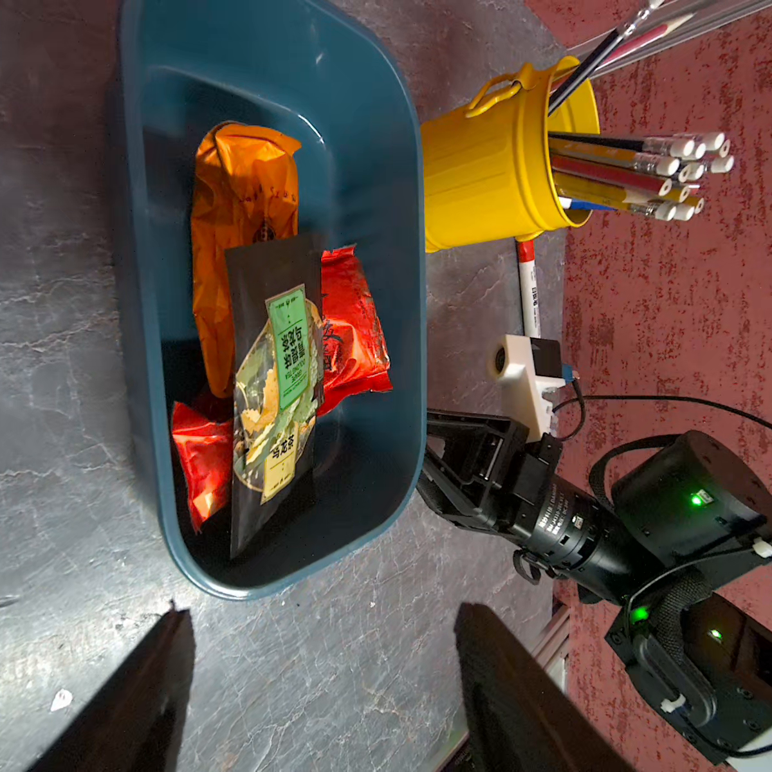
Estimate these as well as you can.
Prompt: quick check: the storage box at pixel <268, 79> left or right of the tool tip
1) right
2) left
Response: 2)

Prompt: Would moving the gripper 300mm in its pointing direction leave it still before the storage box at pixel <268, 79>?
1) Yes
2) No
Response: 2)

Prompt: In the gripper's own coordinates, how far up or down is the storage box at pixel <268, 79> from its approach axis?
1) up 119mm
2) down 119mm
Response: 1)

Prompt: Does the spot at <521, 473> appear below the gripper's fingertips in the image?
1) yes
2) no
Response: 2)

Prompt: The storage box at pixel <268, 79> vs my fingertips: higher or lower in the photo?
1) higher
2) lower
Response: 1)

